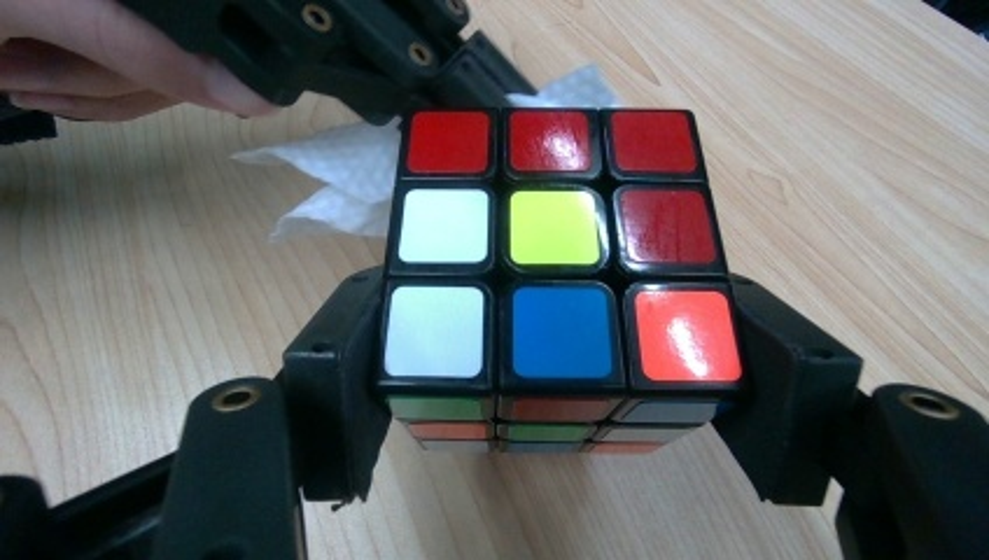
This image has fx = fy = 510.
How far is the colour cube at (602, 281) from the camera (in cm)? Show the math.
Physical span ≈ 4.9 cm
Endpoints: (386, 281), (726, 281)
Span in the image = 726 - 386 = 340 px
Distance from the camera = focal length · physical span / span in the image = 510 · 4.9 / 340 = 7.3 cm
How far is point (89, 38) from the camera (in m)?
0.094
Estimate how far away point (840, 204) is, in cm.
21.0
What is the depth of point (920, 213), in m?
0.209
